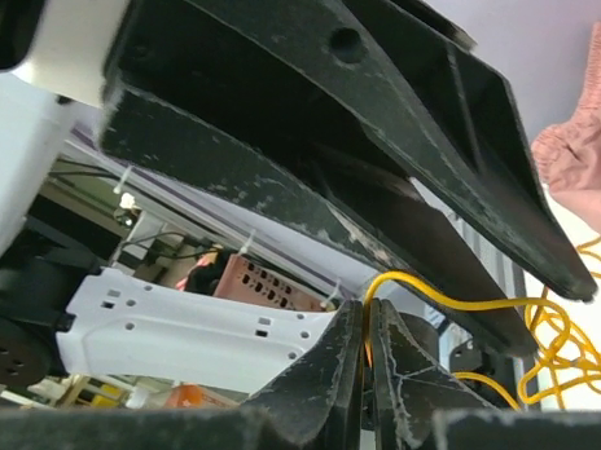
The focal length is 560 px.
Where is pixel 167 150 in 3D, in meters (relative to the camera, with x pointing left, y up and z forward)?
(0.034, 0.019, 0.150)

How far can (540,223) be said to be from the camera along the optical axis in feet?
0.425

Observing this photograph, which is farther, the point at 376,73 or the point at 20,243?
the point at 20,243

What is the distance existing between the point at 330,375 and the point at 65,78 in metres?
0.105

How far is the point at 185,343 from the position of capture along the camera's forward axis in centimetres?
38.3

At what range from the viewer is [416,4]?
164 millimetres

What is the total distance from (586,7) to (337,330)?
0.514 m

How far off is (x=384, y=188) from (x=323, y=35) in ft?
0.181

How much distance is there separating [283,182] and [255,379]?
0.276 m

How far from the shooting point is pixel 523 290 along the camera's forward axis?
498mm

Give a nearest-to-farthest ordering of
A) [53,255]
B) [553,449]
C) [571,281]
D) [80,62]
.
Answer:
1. [553,449]
2. [571,281]
3. [80,62]
4. [53,255]

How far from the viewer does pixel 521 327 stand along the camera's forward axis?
0.146 metres

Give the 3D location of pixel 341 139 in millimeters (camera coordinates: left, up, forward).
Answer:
(-12, 25, 166)

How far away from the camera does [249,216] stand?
2.491 ft

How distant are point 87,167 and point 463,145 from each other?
648 mm

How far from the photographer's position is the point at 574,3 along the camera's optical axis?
49.8 cm

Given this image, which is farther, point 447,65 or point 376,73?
point 447,65

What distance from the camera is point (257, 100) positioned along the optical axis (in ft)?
0.512

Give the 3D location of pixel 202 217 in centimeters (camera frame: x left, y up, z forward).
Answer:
(12.3, 0.8, 74.2)

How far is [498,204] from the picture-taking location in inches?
4.98

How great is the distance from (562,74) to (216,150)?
50.7 cm

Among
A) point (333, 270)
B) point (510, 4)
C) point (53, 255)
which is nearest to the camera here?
point (53, 255)

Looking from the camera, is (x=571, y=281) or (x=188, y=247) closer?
(x=571, y=281)
